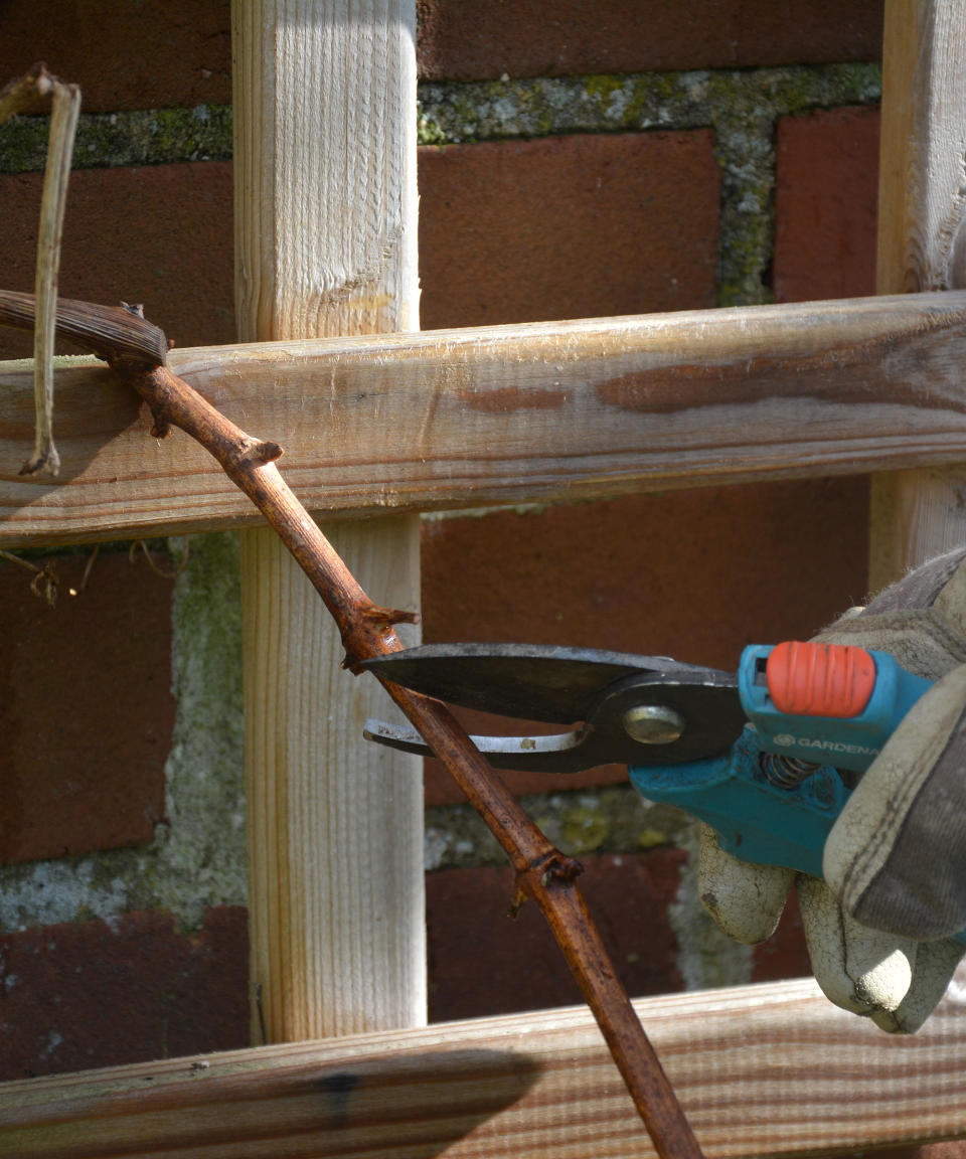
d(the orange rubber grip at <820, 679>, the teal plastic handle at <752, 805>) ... 0.051 metres.
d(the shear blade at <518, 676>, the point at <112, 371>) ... 0.131 metres.
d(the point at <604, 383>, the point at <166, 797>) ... 0.205 metres.
